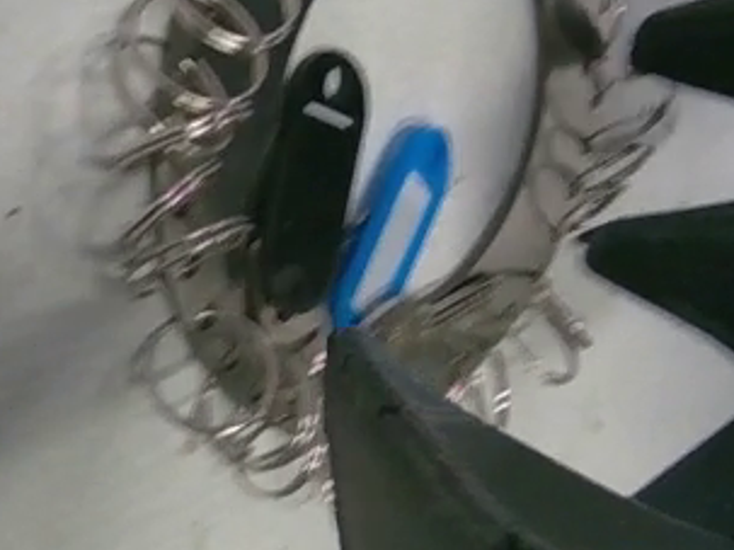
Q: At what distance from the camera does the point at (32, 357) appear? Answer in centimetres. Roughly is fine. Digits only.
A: 16
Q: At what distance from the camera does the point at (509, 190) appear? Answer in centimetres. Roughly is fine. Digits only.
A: 26
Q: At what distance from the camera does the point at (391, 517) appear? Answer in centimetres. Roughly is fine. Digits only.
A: 10
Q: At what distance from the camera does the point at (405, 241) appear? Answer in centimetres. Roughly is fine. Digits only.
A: 23
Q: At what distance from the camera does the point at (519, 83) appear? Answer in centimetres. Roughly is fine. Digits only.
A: 25
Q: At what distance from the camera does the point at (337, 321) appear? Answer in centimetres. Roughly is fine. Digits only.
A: 21
